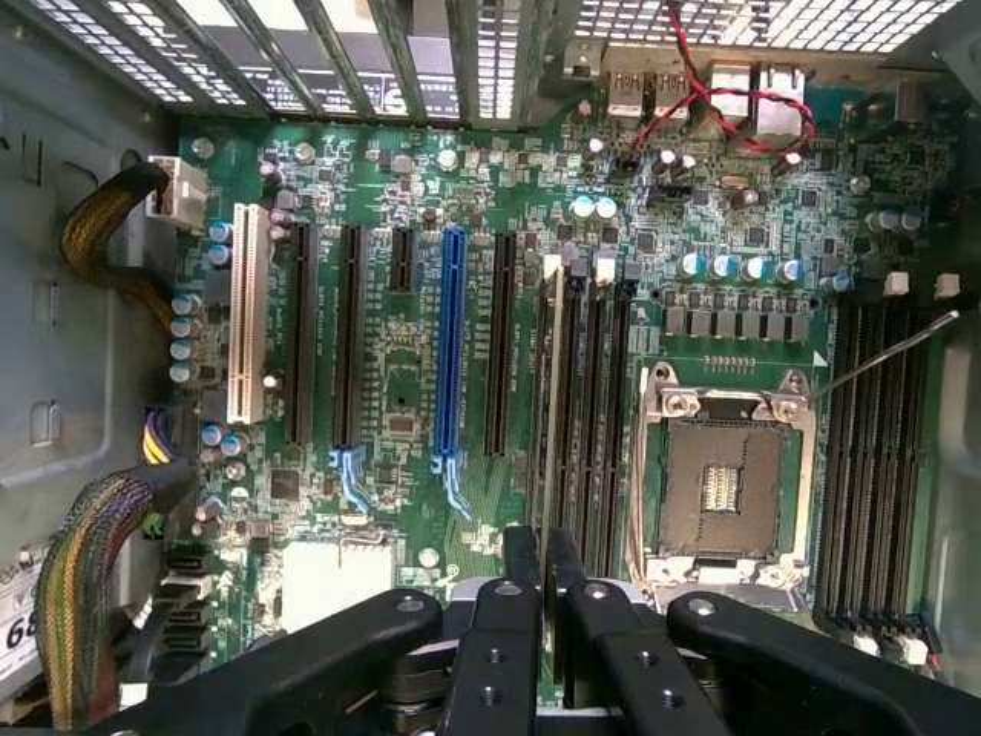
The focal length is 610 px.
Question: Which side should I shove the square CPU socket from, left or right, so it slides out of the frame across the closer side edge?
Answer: left

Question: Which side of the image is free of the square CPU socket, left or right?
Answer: left

